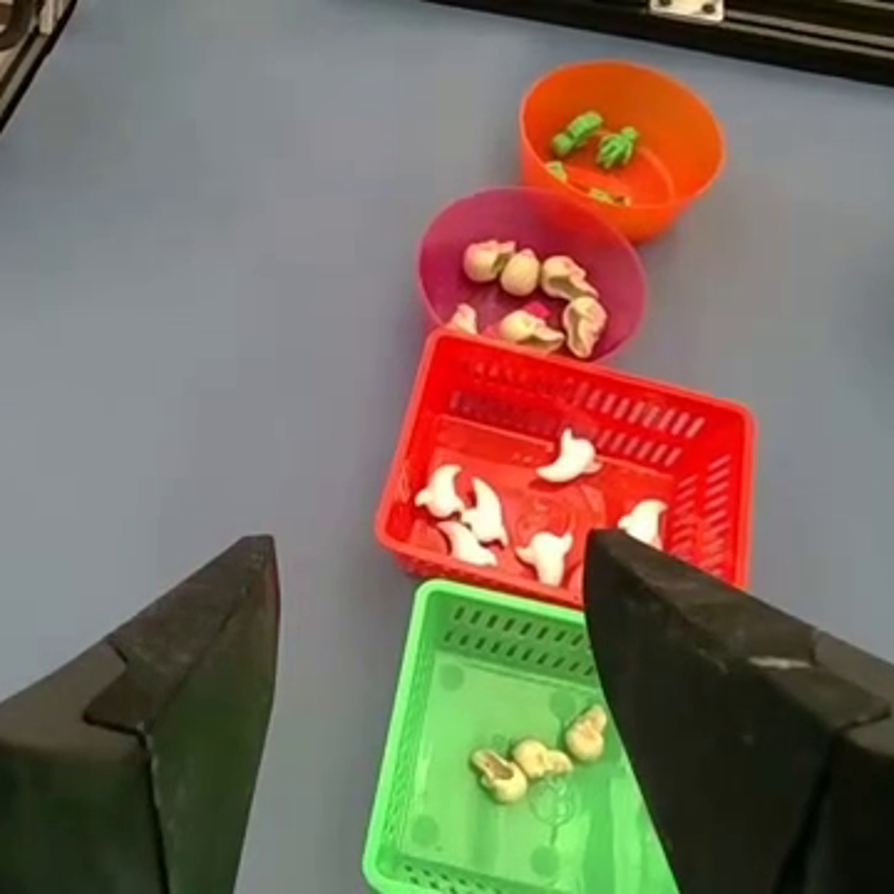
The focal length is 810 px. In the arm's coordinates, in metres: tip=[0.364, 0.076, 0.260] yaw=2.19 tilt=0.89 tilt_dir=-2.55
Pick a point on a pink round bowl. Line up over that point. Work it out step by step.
Pink round bowl: at (443, 259)
Spot straight below the gripper: (358, 811)
Gap right in the image ≈ 0.044 m
Gap up in the image ≈ 0.273 m
Image right, in the arm's axes = (cos(yaw), sin(yaw)) = (cos(2.19), sin(2.19)) = (-0.580, 0.814)
Image up, in the arm's axes = (-sin(yaw), cos(yaw)) = (-0.814, -0.580)
Move = gap right × image right + gap up × image up = 0.044 × (-0.580, 0.814) + 0.273 × (-0.814, -0.580) = (-0.248, -0.123) m
New position = tip + move = (0.364, 0.076) + (-0.248, -0.123) = (0.116, -0.047) m
Length of the move = √((-0.248)² + (-0.123)²) = 0.277 m
Lined up before the move (within 0.02 m)? 0.277 ≥ 0.02, so no
